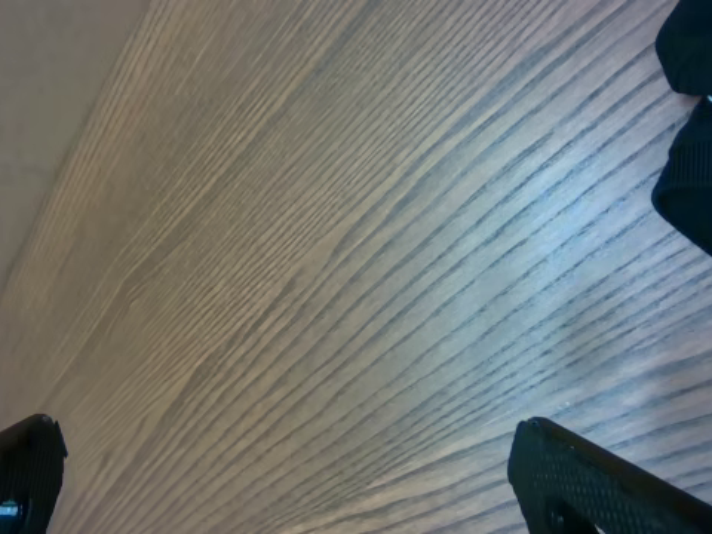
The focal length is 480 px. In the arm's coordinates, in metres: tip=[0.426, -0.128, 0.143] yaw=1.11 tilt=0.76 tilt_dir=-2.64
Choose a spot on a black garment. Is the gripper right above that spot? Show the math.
Black garment: pixel (711, 42)
Spot straight below the gripper: (497, 336)
Gap right in the picture ≈ 0.069 m
Gap up in the picture ≈ 0.107 m
Picture right, in the arm's axes = (cos(yaw), sin(yaw)) = (cos(1.11), sin(1.11)) = (0.445, 0.896)
Picture up, in the arm's axes = (-sin(yaw), cos(yaw)) = (-0.896, 0.445)
Move = gap right × picture right + gap up × picture up = 0.069 × (0.445, 0.896) + 0.107 × (-0.896, 0.445) = (-0.065, 0.109) m
New position = tip + move = (0.426, -0.128) + (-0.065, 0.109) = (0.361, -0.019) m
Length of the move = √((-0.065)² + 0.109²) = 0.127 m
Lined up (within 0.02 m)? 0.127 ≥ 0.02, so no
